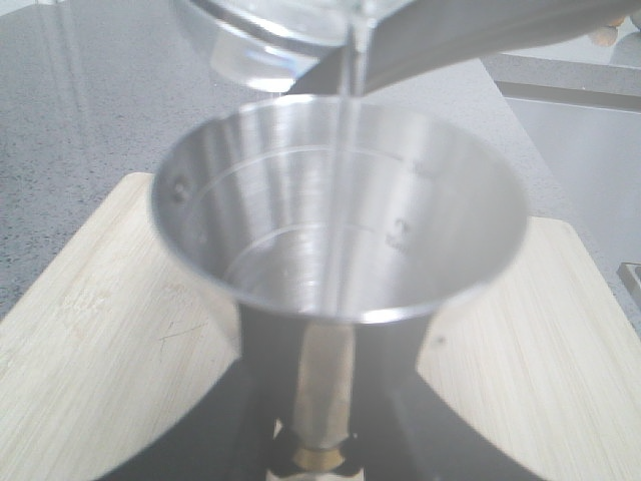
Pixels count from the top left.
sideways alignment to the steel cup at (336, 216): 3 mm to the right
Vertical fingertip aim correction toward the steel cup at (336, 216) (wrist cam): up
